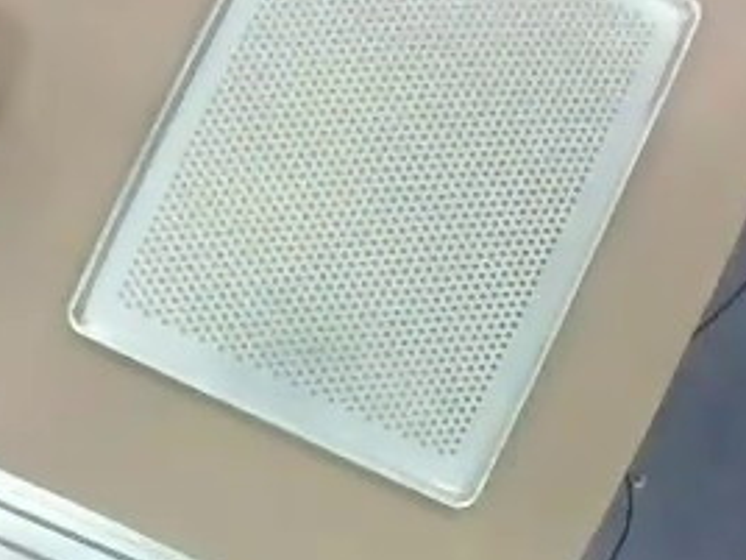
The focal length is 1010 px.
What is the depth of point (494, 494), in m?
0.707
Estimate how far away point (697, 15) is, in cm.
66.8
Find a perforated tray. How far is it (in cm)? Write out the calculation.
Position in the image: (371, 196)
Edges: (188, 63), (589, 257)
Span in the image = √((589 − 188)² + (257 − 63)²) = 445 px
Actual span ≈ 30.8 cm
Depth = focal length × actual span / span in the image = 1010 × 30.8 / 445 = 69.9 cm
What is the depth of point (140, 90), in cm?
65.5
